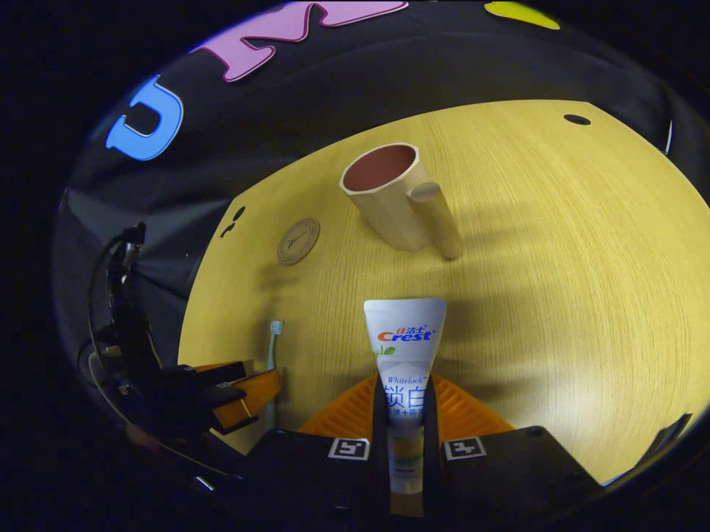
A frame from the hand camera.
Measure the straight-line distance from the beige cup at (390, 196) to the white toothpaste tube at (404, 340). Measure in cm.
~12 cm
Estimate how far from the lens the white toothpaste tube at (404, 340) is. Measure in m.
Estimated at 0.12 m.
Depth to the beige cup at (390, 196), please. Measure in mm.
Maybe 176 mm.
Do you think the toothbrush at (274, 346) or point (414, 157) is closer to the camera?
Looks like point (414, 157).
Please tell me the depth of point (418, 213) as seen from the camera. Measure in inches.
Looks like 6 in.
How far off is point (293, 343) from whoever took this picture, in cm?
I'd estimate 27 cm.
